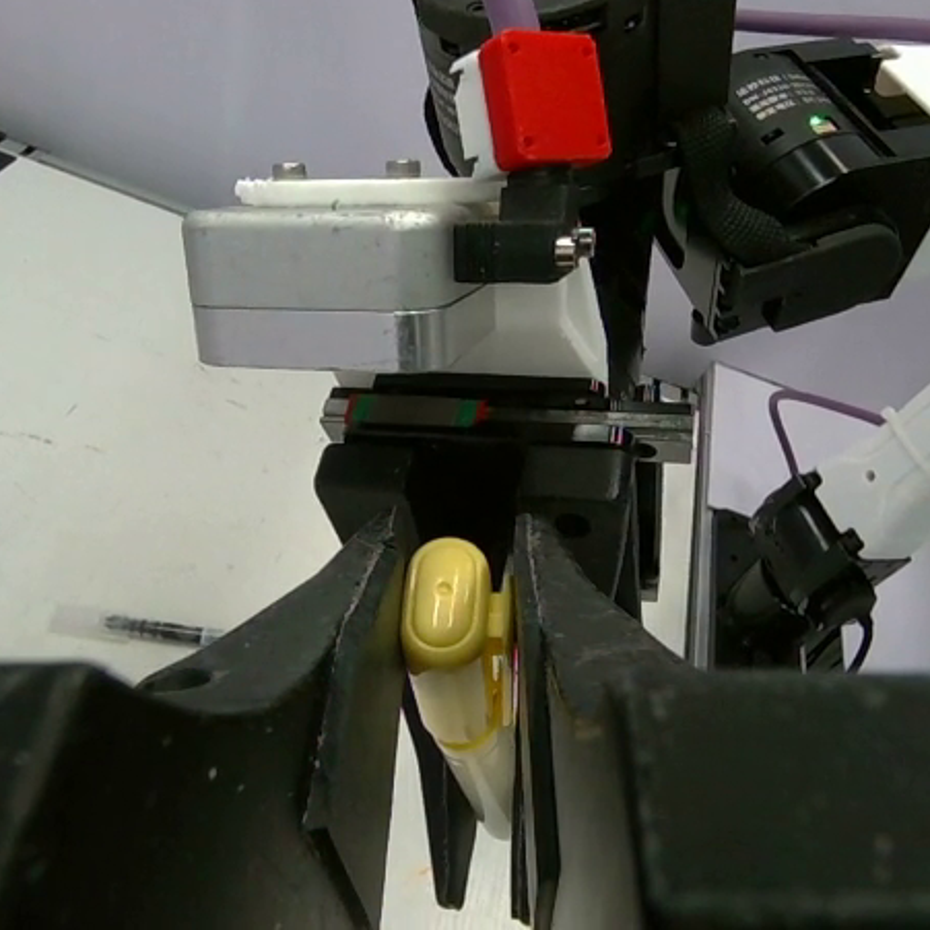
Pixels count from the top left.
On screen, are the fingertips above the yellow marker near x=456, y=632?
yes
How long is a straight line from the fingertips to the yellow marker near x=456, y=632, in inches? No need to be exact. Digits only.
1
